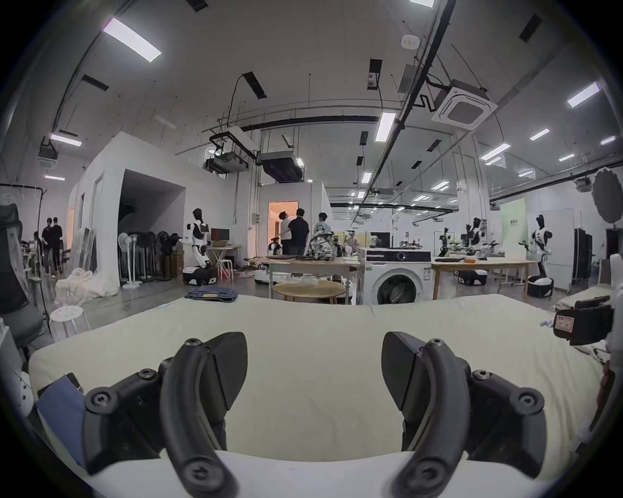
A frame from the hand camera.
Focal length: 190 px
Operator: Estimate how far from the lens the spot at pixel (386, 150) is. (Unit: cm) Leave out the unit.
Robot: 470.4
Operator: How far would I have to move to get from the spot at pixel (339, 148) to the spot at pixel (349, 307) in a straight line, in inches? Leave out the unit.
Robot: 321.2
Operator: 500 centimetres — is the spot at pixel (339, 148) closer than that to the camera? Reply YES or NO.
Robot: NO
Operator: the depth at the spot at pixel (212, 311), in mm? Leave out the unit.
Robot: 720
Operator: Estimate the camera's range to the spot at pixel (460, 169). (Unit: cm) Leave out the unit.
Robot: 497.9
